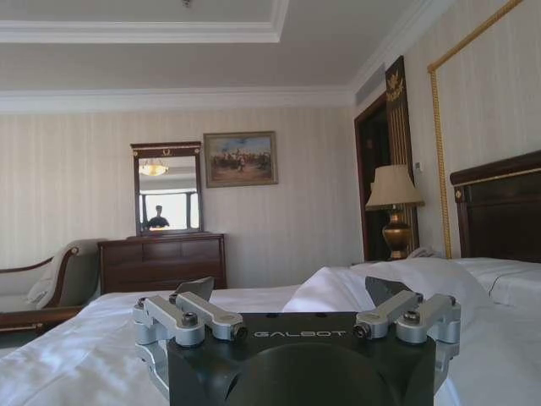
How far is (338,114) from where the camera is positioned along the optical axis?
386.4 centimetres

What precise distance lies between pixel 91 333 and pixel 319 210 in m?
2.971

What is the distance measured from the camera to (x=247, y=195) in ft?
12.088

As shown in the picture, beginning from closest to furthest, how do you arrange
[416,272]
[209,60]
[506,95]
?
[416,272]
[506,95]
[209,60]

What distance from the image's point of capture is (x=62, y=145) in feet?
11.427

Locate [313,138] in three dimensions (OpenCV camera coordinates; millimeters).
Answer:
(468, -798, 3812)

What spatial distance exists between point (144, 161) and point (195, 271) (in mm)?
1330

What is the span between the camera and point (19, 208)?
339.4cm

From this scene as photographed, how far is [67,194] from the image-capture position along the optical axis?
3458 mm

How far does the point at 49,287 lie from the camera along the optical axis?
9.064 ft

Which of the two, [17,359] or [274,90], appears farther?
[274,90]

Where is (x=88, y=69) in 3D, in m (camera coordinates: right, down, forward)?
(-1.715, -1.290, 3.075)

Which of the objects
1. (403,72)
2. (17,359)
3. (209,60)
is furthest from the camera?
(209,60)

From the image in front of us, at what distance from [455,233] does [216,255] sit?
200.0 cm

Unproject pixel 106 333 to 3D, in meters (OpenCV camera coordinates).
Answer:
(-0.511, 0.386, 1.017)

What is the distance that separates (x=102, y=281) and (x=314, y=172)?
7.928ft

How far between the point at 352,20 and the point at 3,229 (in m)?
3.853

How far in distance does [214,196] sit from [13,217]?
2.047 m

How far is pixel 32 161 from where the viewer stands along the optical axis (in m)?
3.438

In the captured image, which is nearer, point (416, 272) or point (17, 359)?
point (416, 272)

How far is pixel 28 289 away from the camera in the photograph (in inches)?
127.24

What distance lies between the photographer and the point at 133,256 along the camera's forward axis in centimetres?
305.4

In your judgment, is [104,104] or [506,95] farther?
[104,104]
